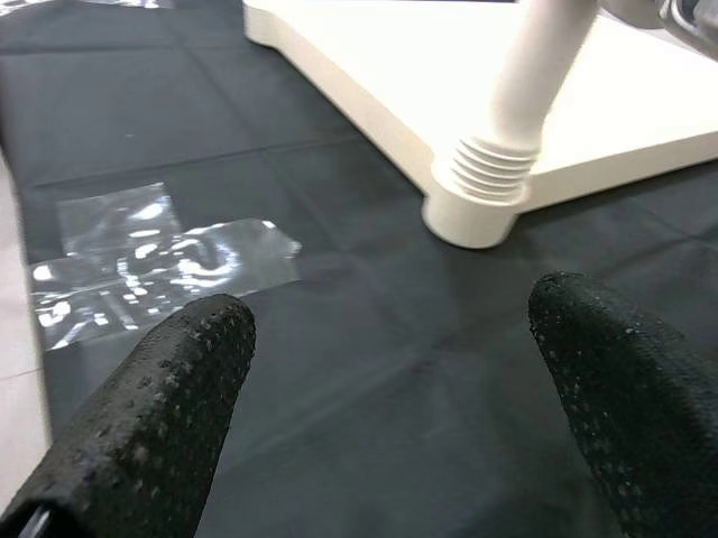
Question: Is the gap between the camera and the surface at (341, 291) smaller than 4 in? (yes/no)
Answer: no

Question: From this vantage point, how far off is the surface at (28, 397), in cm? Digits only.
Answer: 17.1

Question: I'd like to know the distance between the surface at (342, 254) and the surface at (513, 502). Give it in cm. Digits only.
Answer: 14.0

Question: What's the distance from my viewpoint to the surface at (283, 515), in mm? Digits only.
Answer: 151

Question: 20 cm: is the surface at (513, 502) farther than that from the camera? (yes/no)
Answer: no

